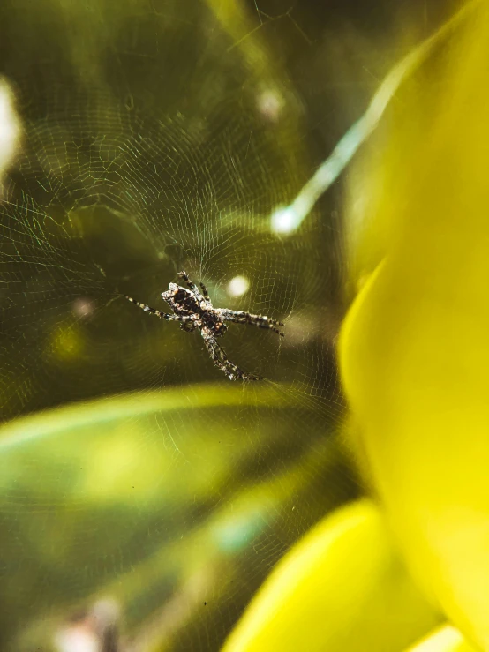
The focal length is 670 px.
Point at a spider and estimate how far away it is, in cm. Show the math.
Position in the image: (207, 320)
Endpoints: (124, 296), (262, 377)
Size in the image = sqrt((262 - 124)^2 + (377 - 296)^2) = 160 px
Actual size: about 1.9 cm
Depth = focal length * actual size / size in the image = 670 * 1.9 / 160 = 8.0 cm
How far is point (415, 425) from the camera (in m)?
0.08
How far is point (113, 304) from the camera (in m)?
0.08
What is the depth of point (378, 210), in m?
0.08
